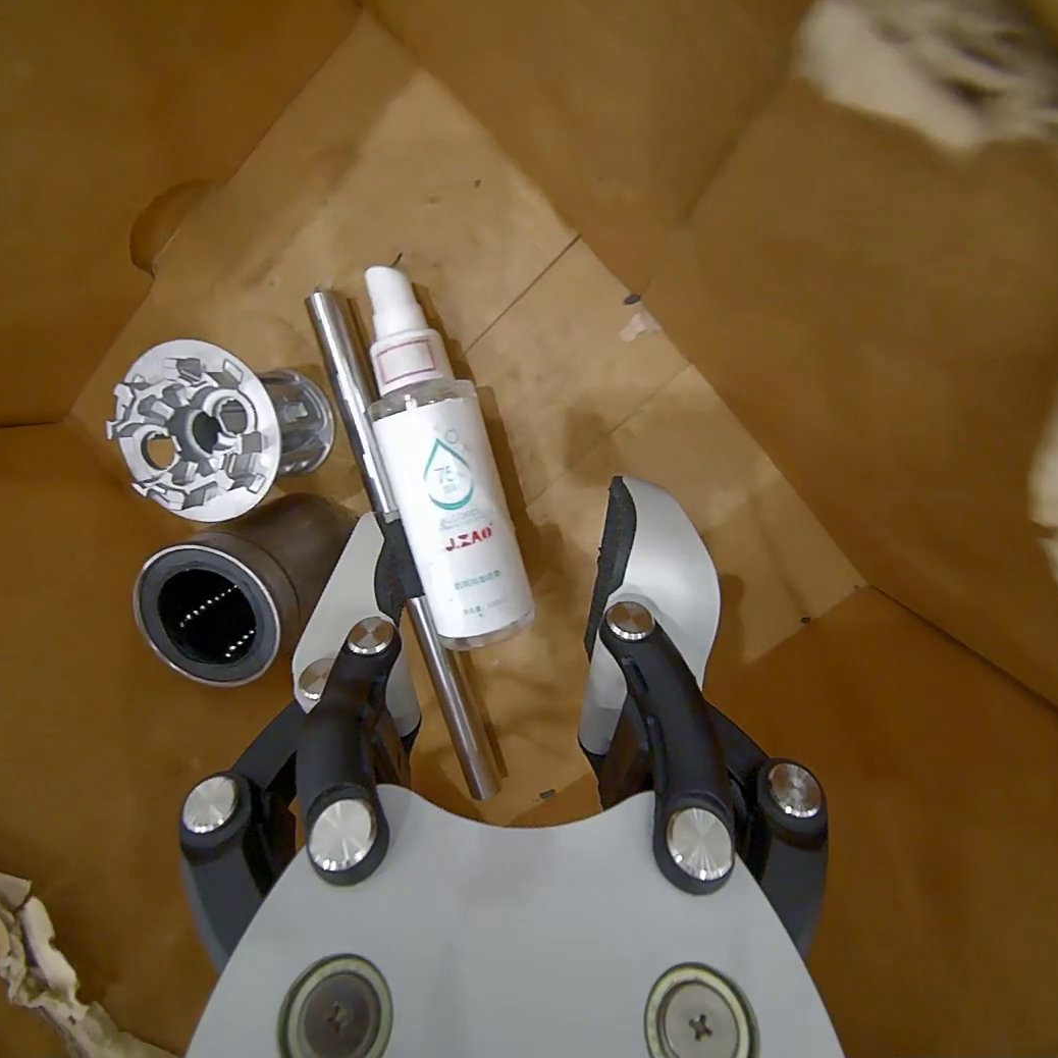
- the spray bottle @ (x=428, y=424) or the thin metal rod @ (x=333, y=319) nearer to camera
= spray bottle
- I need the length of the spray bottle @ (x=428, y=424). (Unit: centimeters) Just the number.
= 13.8
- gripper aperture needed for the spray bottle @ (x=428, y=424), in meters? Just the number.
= 0.036
